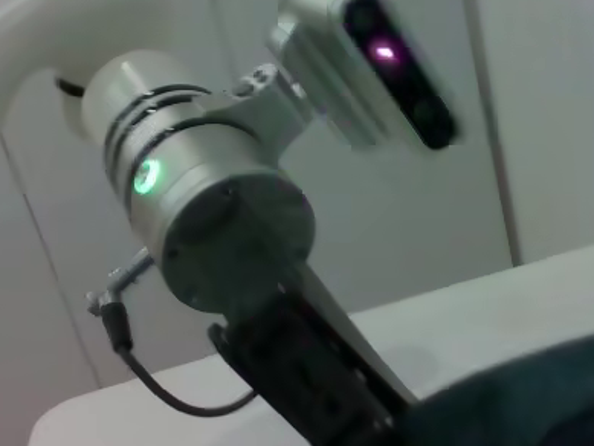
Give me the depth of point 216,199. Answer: That's 0.33 meters.
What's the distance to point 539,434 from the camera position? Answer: Maybe 0.23 meters.
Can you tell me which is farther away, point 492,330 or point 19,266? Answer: Farther: point 19,266
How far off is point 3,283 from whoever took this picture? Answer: It's about 1.57 meters away.
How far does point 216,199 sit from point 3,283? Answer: Around 1.33 meters, point to point.
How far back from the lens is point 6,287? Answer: The camera is 1.58 meters from point 6,287.
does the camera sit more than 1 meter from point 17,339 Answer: yes
